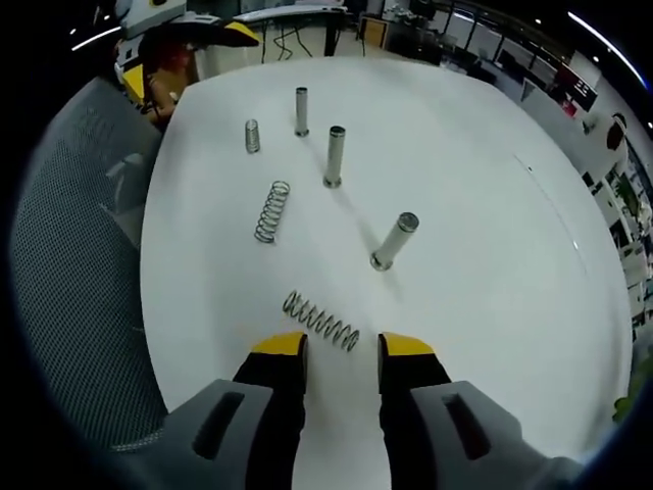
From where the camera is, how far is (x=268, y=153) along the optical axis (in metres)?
0.21

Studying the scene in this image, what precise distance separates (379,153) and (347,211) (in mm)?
93

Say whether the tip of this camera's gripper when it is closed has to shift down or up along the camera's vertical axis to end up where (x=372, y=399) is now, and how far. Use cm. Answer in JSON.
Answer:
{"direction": "down", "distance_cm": 4.1}

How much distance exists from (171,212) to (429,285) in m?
0.24

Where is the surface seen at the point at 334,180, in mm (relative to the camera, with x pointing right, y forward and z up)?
(0, 186, 55)

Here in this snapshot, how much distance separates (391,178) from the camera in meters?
0.20

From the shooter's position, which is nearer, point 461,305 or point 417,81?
point 461,305

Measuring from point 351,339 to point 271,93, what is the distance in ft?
1.22

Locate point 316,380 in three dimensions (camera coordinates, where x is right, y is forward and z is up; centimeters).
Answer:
(-1.1, 11.7, -8.8)

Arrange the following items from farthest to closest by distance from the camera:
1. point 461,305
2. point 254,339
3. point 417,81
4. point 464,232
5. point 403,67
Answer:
point 403,67
point 417,81
point 464,232
point 461,305
point 254,339

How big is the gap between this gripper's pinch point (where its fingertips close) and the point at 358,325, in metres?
0.02

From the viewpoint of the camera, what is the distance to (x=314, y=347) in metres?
0.13

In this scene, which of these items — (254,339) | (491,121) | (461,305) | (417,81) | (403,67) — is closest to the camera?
(254,339)

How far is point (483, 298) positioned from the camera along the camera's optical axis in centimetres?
15.1

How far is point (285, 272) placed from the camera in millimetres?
151

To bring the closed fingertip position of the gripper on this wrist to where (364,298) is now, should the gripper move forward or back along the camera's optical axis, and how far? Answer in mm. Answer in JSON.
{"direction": "forward", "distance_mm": 21}

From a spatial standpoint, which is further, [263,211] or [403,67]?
[403,67]

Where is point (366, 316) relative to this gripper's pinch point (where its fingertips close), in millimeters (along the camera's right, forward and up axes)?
(18, 15, 11)

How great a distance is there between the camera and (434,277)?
15.8 cm

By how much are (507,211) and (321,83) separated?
36.8cm

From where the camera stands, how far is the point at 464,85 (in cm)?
48.4

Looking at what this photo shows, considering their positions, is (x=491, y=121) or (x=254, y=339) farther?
(x=491, y=121)

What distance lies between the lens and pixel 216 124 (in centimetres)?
24.0

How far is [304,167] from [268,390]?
7.46 inches

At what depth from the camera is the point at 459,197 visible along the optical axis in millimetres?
204

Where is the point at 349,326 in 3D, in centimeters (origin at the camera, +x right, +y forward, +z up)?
(1.0, 13.6, -5.6)

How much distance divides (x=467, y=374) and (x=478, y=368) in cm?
1.2
